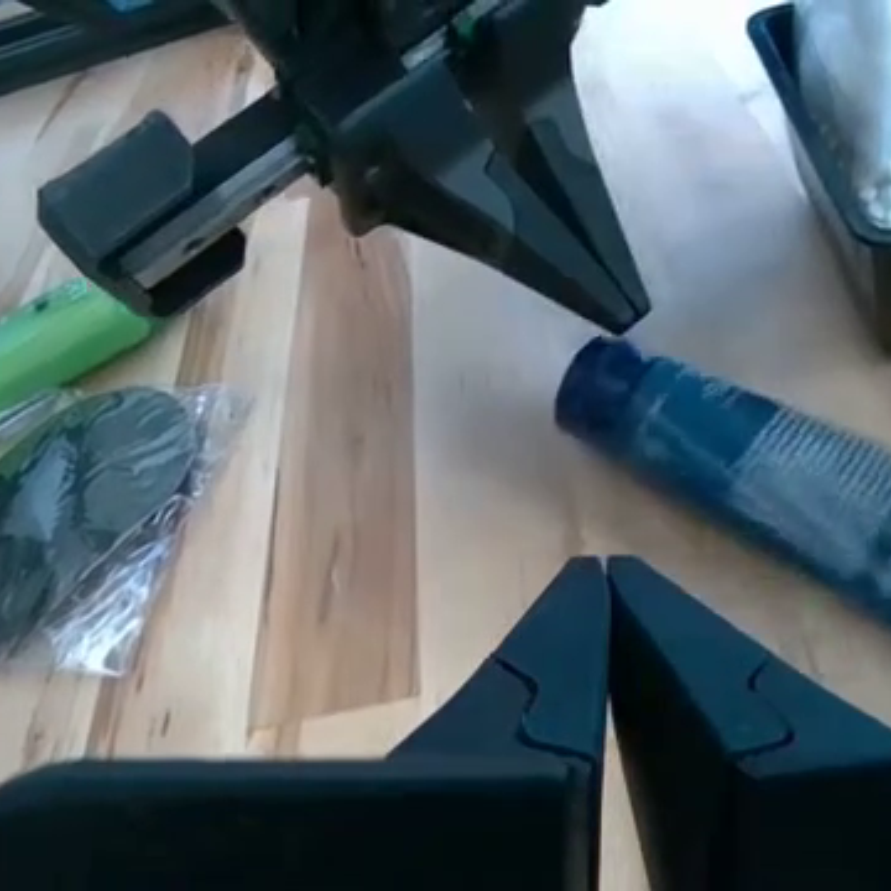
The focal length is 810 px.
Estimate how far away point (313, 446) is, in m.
0.247
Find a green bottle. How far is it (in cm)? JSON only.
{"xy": [73, 330], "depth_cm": 28.1}
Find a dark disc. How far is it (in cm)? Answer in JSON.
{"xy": [95, 469], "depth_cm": 25.2}
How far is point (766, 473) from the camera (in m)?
0.180
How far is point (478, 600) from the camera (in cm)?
20.0
